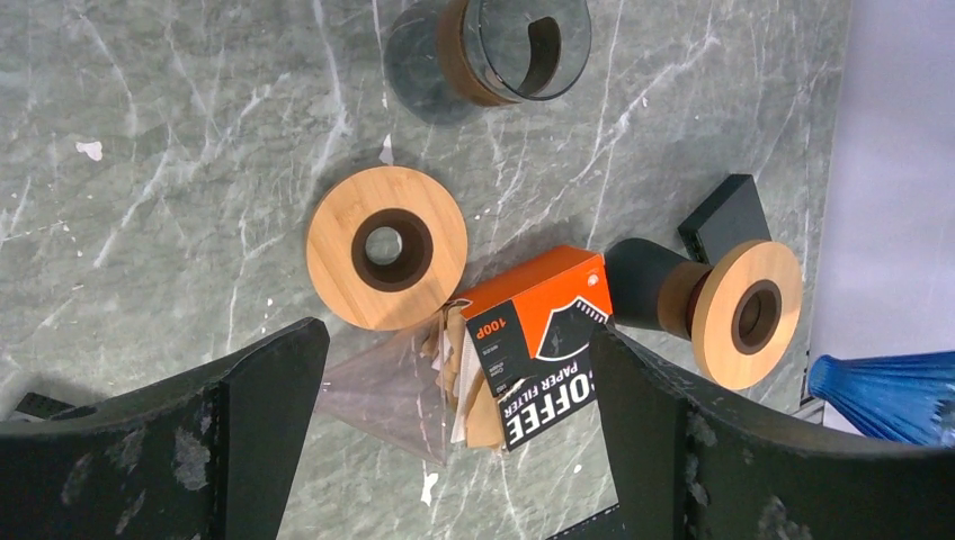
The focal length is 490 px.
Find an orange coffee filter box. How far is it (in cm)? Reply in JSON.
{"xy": [535, 309], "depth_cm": 38.5}
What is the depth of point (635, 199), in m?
0.487
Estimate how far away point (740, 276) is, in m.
0.357
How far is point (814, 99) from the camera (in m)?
0.594
